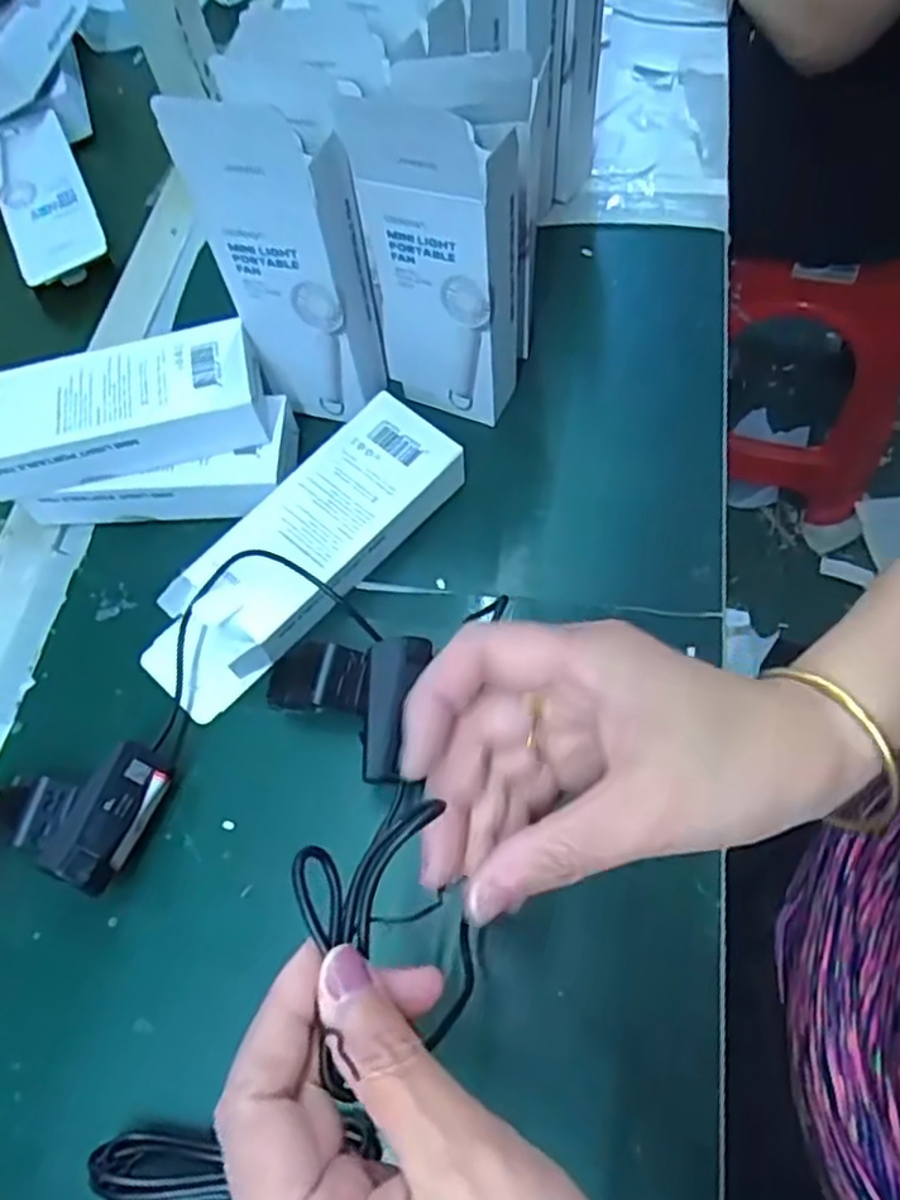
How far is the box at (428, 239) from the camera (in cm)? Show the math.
Edge pixels: (431, 106), (443, 412)
Physical size ≈ 16.9 cm
Size in pixels = √((443 - 431)² + (412 - 106)²) = 306 px
Focal length ≈ 790 px
Distance = focal length × physical size / size in pixels = 790 × 16.9 / 306 = 43.6 cm
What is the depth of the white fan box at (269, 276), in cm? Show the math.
Edge pixels: (207, 99), (346, 422)
Physical size ≈ 19.0 cm
Size in pixels = √((346 - 207)² + (422 - 99)²) = 352 px
Distance = focal length × physical size / size in pixels = 790 × 19.0 / 352 = 42.6 cm
